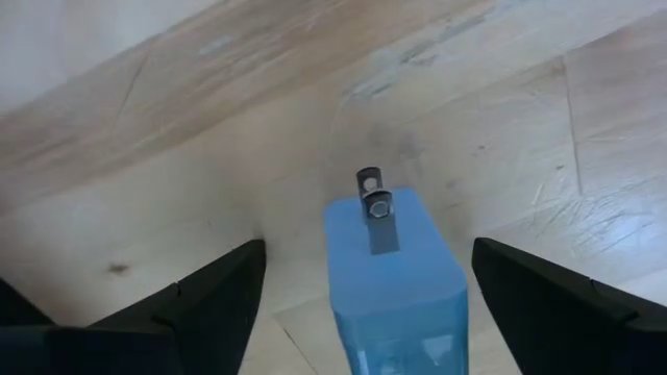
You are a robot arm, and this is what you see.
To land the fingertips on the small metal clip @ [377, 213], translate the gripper zero centimetres right, two centimetres up and two centimetres back.
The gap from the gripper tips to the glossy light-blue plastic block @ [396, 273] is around three centimetres.
